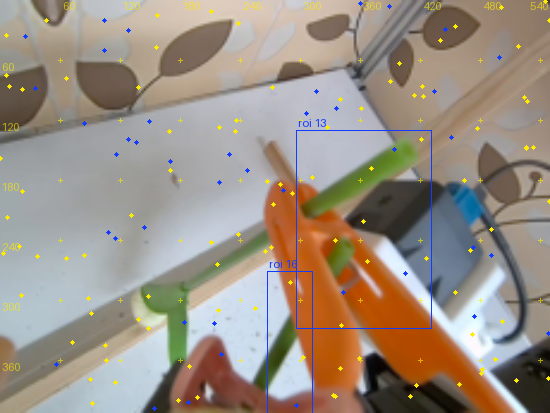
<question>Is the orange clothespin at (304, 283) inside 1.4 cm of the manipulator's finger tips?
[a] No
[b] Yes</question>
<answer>[a] No</answer>
